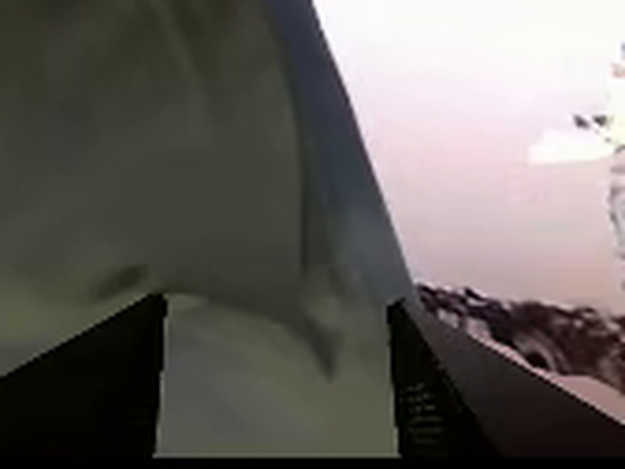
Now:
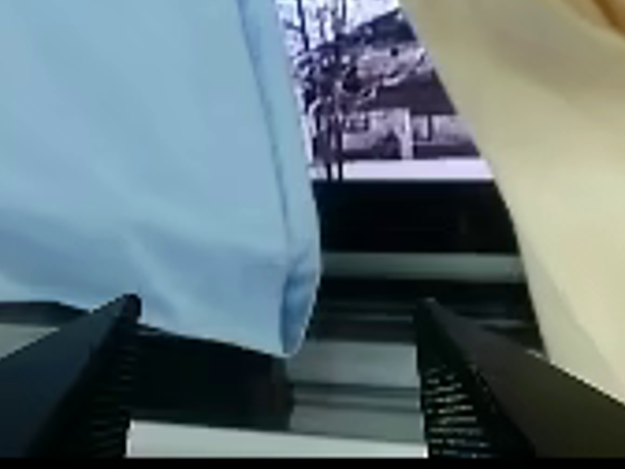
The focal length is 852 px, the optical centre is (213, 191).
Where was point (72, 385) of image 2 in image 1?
on the gripper
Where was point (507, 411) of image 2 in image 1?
on the gripper
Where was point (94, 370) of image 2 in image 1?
on the gripper
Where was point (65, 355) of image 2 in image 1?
on the gripper
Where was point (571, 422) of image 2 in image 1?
on the gripper
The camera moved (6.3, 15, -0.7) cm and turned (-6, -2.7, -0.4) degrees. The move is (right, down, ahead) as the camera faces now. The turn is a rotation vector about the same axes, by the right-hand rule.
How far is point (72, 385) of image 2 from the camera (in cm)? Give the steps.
In image 1: it moves with the camera, so can't triangulate
Depth ~ 13.0 cm
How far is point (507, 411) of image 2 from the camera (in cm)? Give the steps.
In image 1: it moves with the camera, so can't triangulate
Depth ~ 12.1 cm
